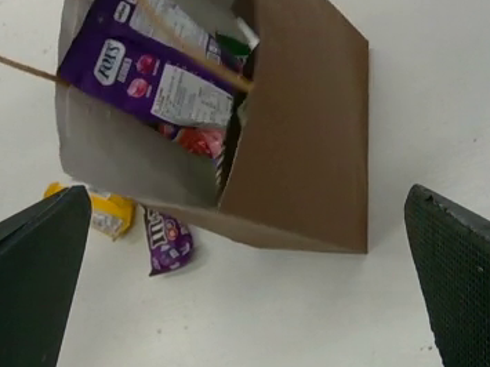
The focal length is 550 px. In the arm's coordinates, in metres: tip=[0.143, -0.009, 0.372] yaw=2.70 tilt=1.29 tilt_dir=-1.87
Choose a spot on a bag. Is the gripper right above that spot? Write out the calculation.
Bag: pixel (294, 193)
Going straight down, the gripper lands at: (444, 287)
Offset right in the image ≈ -0.062 m
Offset up in the image ≈ 0.049 m
Image right, in the arm's axes = (cos(yaw), sin(yaw)) = (cos(2.70), sin(2.70)) = (-0.904, 0.427)
Image up, in the arm's axes = (-sin(yaw), cos(yaw)) = (-0.427, -0.904)
Move = offset right * image right + offset up * image up = -0.062 * (-0.904, 0.427) + 0.049 * (-0.427, -0.904) = (0.035, -0.071) m
New position = tip + move = (0.143, -0.009) + (0.035, -0.071) = (0.178, -0.080) m
Distance to move = sqrt(0.035^2 + (-0.071)^2) = 0.079 m
Lined up (within 0.02 m)? 0.079 >= 0.02, so no
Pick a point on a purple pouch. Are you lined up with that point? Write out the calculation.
Purple pouch: pixel (171, 244)
Going straight down, the gripper lands at: (444, 287)
Offset right in the image ≈ -0.257 m
Offset up in the image ≈ 0.051 m
Image right, in the arm's axes = (cos(yaw), sin(yaw)) = (cos(2.70), sin(2.70)) = (-0.904, 0.427)
Image up, in the arm's axes = (-sin(yaw), cos(yaw)) = (-0.427, -0.904)
Move = offset right * image right + offset up * image up = -0.257 * (-0.904, 0.427) + 0.051 * (-0.427, -0.904) = (0.211, -0.156) m
New position = tip + move = (0.143, -0.009) + (0.211, -0.156) = (0.354, -0.165) m
Distance to move = sqrt(0.211^2 + (-0.156)^2) = 0.262 m
Lined up (within 0.02 m)? 0.262 >= 0.02, so no
